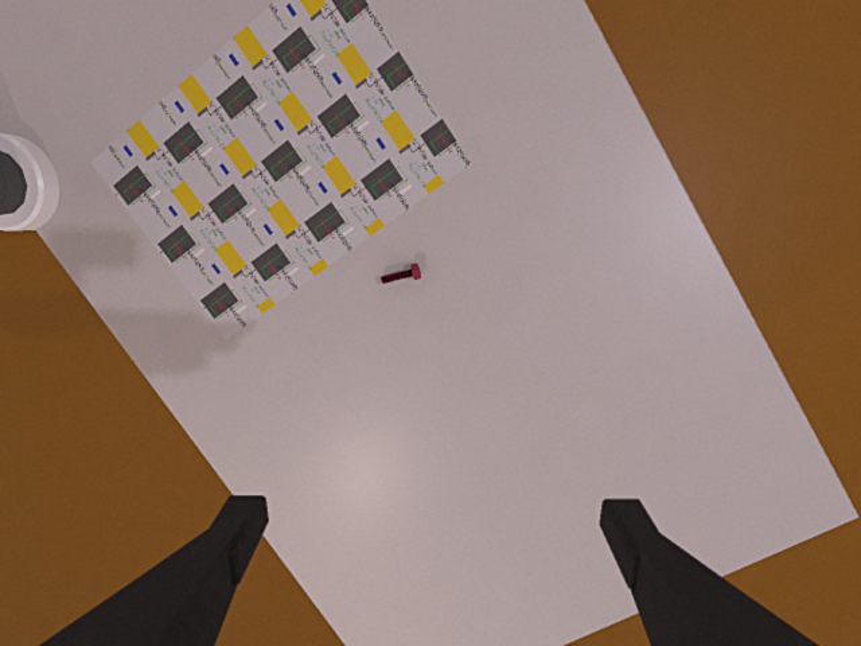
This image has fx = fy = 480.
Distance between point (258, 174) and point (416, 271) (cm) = 17.4 centimeters
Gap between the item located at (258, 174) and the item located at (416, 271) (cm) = 3.7 centimeters
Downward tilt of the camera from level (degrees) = 77 degrees
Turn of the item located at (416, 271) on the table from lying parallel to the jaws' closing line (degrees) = 15 degrees
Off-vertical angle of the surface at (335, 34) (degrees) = 90 degrees
